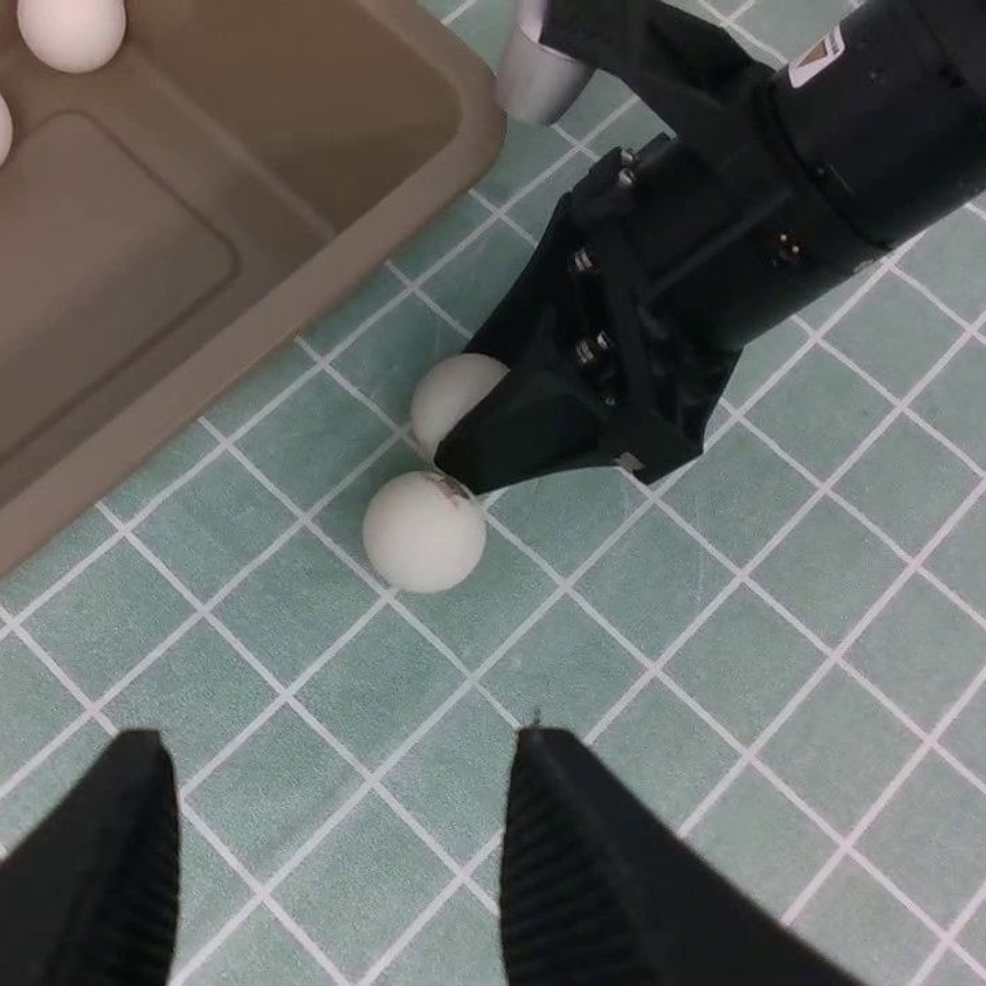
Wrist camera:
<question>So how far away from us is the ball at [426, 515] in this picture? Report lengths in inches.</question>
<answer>14.8 inches</answer>
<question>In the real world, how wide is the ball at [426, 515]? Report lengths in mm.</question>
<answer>38 millimeters</answer>
